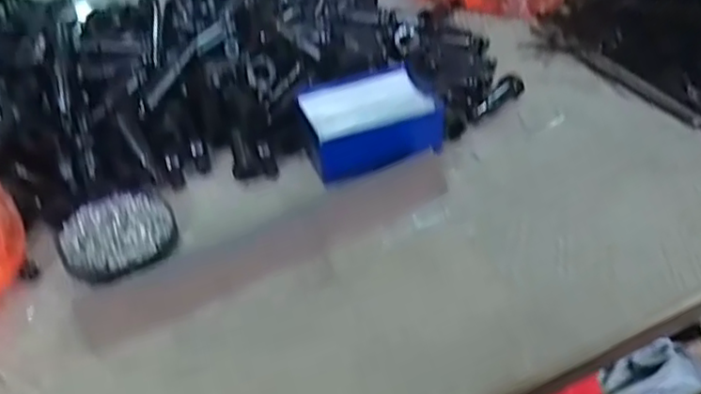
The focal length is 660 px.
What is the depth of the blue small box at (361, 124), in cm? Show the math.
Opposite edges: (307, 148), (442, 106)
Actual size: about 11.8 cm
Size in the image = sqrt((442 - 307)^2 + (148 - 106)^2) = 141 px
Depth = focal length * actual size / size in the image = 660 * 11.8 / 141 = 55.2 cm
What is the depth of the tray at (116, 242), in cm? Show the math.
Opposite edges: (60, 257), (173, 211)
Actual size: about 9.1 cm
Size in the image = sqrt((173 - 60)^2 + (257 - 211)^2) = 122 px
Depth = focal length * actual size / size in the image = 660 * 9.1 / 122 = 49.2 cm
